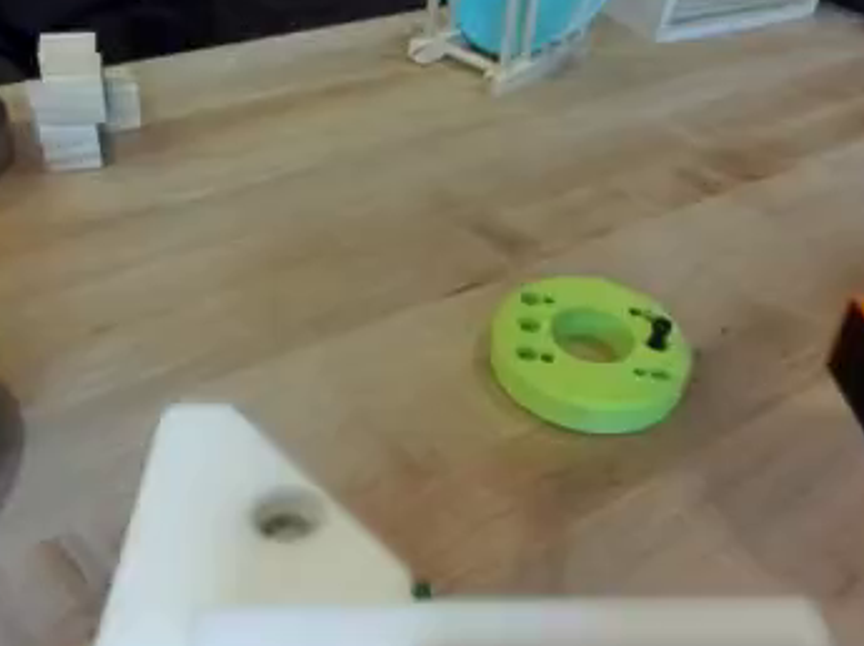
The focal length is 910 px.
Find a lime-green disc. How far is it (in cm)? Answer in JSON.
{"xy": [589, 351], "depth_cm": 43.0}
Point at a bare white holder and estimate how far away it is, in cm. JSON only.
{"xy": [524, 63], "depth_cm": 65.1}
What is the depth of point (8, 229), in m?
0.48
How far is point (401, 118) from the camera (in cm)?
60.8
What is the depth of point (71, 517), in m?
0.34
